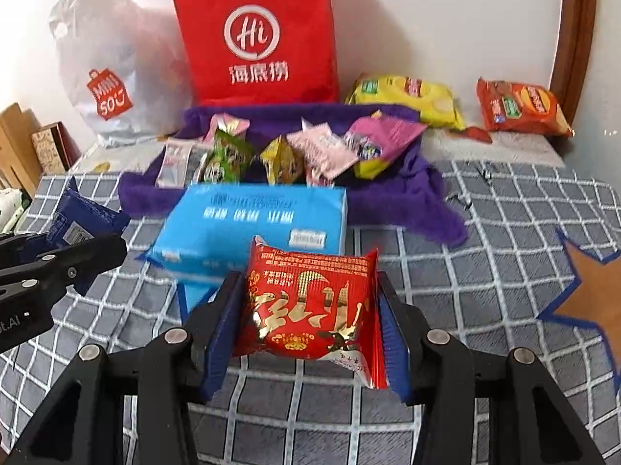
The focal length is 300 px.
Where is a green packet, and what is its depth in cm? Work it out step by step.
Pixel: (231, 157)
Opposite edges: (210, 155), (247, 166)
Size in pixels = √((247 − 210)² + (166 − 155)²) = 39 px
Real size ≈ 4.7 cm
Depth = focal length × real size / size in pixels = 300 × 4.7 / 39 = 36.2 cm
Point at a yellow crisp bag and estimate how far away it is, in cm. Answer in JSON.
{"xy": [432, 99], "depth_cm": 43.2}
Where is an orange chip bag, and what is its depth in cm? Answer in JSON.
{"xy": [527, 108], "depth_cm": 40.8}
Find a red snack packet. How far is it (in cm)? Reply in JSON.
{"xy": [307, 305], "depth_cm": 9.7}
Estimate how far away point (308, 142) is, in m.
0.328
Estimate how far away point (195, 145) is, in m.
0.347
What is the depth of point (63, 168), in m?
0.689
